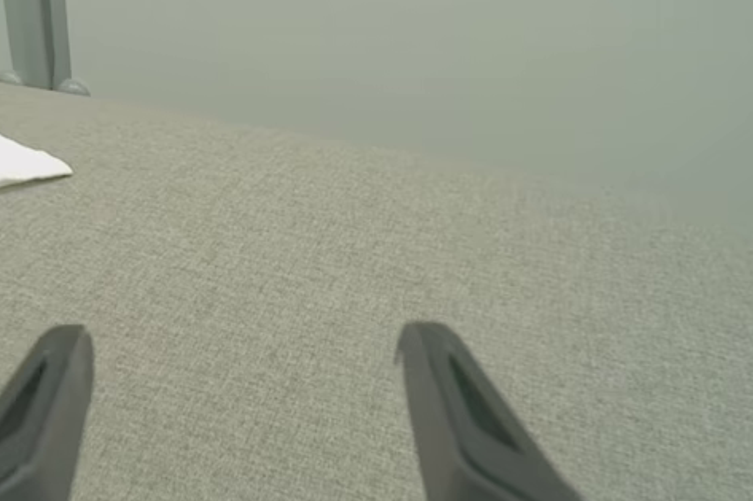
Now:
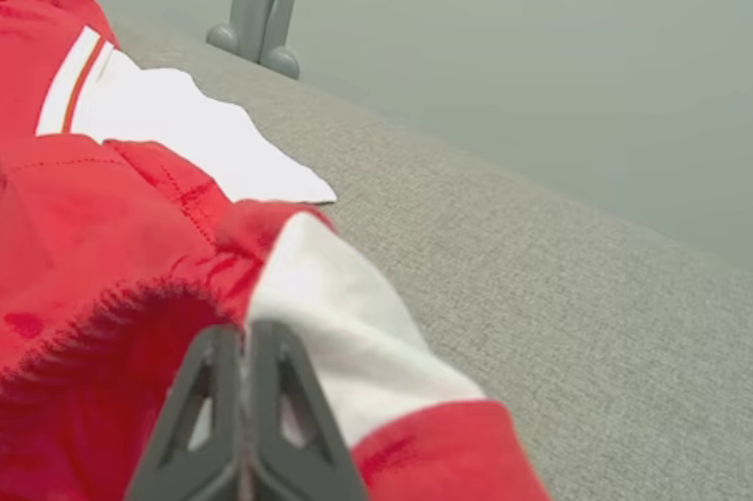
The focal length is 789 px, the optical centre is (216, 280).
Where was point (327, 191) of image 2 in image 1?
[62, 166]
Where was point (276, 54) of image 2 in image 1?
[65, 86]
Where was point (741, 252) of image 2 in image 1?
[516, 166]
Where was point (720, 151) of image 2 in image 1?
[471, 80]
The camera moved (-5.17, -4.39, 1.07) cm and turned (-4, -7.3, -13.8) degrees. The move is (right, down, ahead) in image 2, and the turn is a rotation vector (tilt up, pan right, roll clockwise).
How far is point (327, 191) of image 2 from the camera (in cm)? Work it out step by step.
Same point in image 1: (62, 166)
Lens distortion: small
With the camera's turn undone = (62, 166) rotated by (4, 7.3, 13.8) degrees = (200, 90)
Shift in x = 200 - 327 = -127 px
Pixels from centre = 200 - 216 = -16 px
Depth = (focal length * move right - pixels from centre * move ahead) / shift = (789 * (-5.17) - (-16) * 1.07) / (-127) = (-4079.13 - (-17.12)) / (-127) = -4062.01 / (-127) = 32.0 cm
